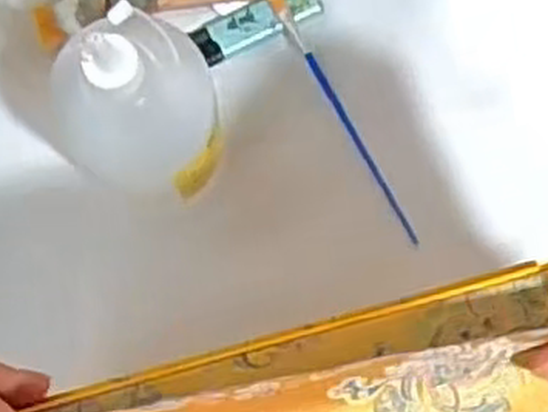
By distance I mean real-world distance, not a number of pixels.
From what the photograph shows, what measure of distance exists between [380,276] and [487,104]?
0.113 metres

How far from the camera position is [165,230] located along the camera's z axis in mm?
553

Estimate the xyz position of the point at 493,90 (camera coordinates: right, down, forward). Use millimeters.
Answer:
(122, -64, 559)

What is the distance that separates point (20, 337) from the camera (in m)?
0.555

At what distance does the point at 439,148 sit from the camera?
22.03 inches

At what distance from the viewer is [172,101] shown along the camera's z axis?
1.448 ft

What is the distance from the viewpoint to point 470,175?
55.6 centimetres

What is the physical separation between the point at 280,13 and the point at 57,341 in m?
0.227

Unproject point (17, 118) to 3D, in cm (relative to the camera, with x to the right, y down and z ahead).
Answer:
(-14.8, -5.0, 57.0)

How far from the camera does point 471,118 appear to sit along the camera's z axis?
21.98 inches

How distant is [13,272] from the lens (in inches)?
22.01

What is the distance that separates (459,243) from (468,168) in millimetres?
42

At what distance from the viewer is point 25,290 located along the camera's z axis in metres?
0.558

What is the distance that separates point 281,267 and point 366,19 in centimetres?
14.9

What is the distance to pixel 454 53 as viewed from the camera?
1.846ft

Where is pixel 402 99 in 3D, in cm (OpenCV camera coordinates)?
(7.2, -5.9, 56.3)

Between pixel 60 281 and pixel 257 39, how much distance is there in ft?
0.585

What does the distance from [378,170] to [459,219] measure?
5.3 centimetres
